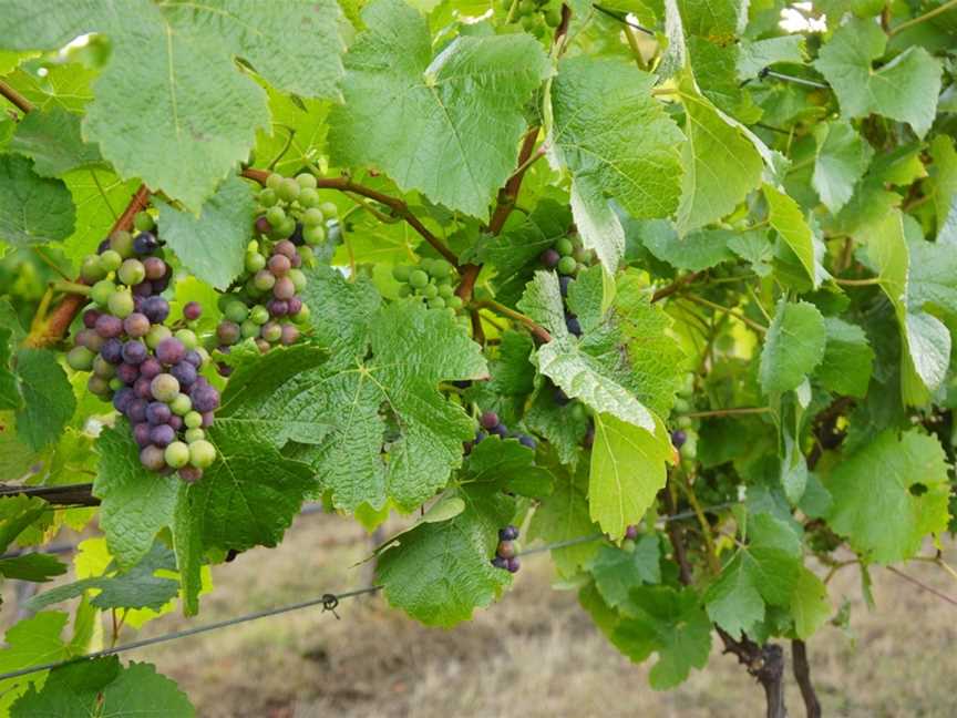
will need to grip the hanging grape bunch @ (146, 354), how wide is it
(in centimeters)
Somewhere near 6.0 cm.
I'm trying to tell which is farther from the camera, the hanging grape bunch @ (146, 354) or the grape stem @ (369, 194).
The grape stem is farther.
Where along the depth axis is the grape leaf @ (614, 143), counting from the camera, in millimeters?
It's about 852 mm away.
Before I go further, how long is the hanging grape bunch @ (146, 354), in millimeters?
close to 121 mm
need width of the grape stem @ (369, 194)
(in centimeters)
0.6 cm wide.
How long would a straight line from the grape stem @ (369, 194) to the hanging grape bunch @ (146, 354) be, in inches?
7.9 in
